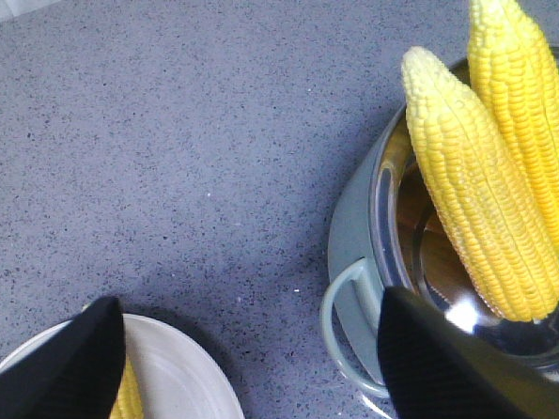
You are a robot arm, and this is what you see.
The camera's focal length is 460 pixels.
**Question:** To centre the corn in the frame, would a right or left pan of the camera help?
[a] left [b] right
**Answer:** b

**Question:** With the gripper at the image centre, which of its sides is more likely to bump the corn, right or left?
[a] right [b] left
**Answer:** a

